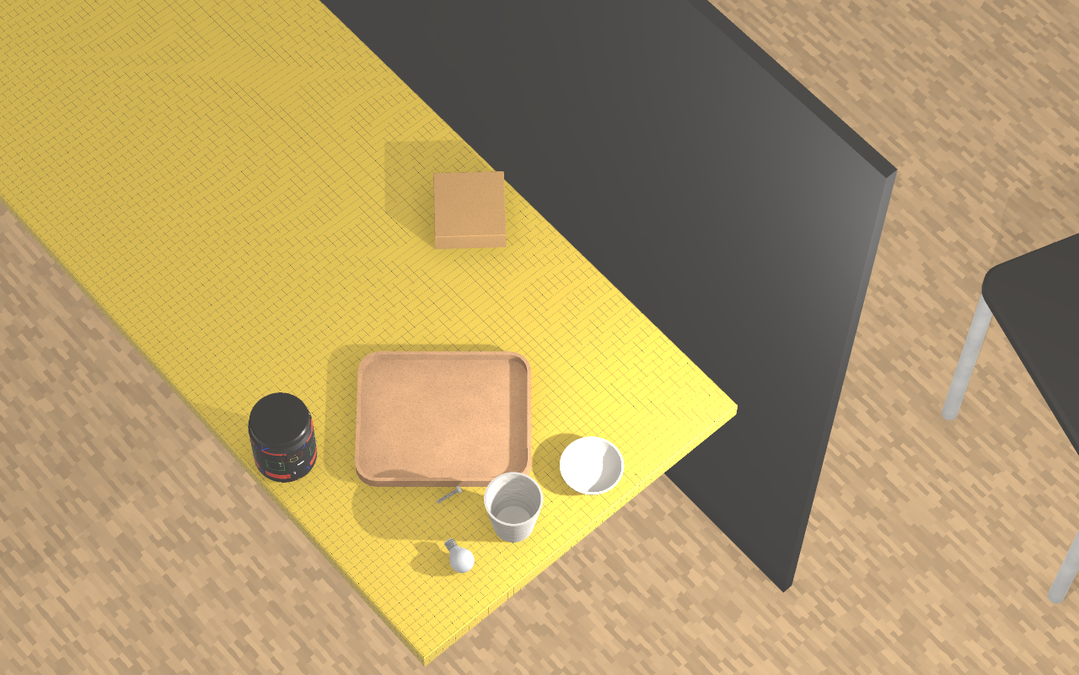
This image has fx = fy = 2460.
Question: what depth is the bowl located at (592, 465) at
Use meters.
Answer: about 3.24 m

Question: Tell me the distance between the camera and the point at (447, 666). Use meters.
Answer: about 4.11 m

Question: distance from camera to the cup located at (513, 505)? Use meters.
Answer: about 3.21 m

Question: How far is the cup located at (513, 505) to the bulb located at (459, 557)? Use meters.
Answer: about 0.11 m

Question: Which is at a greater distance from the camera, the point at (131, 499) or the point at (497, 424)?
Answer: the point at (131, 499)

